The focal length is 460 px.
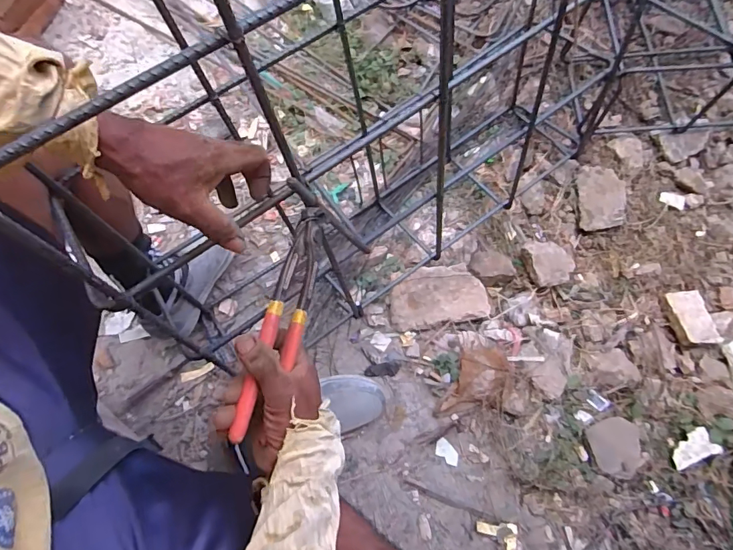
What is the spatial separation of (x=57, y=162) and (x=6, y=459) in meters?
0.315

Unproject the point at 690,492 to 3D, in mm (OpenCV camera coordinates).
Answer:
(536, 359, 788)

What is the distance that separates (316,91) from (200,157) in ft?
2.321

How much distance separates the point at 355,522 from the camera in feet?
1.573

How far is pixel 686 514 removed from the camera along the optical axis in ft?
2.552

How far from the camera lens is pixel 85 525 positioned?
37.0 cm

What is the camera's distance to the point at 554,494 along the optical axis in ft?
2.531

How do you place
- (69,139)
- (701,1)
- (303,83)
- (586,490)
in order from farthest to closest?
(701,1)
(303,83)
(586,490)
(69,139)

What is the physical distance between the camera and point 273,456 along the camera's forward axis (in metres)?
0.394

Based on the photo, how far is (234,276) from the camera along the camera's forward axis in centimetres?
86.3

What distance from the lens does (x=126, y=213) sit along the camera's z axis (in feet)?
1.940

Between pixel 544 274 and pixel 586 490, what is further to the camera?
pixel 544 274

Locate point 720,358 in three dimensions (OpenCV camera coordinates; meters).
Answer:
(0.636, 0.149, 0.850)

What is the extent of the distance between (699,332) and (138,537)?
0.911m

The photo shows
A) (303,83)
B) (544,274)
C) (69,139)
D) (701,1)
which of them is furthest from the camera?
(701,1)

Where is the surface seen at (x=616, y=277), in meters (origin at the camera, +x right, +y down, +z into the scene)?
(0.485, 0.003, 0.907)

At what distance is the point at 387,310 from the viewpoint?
0.869m

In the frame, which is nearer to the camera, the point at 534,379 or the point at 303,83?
the point at 534,379

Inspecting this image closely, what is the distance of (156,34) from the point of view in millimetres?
1002

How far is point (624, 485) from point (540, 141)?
0.661m

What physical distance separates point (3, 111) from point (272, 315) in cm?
24.2

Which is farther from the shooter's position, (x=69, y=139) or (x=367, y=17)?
(x=367, y=17)

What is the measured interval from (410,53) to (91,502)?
1.003 m
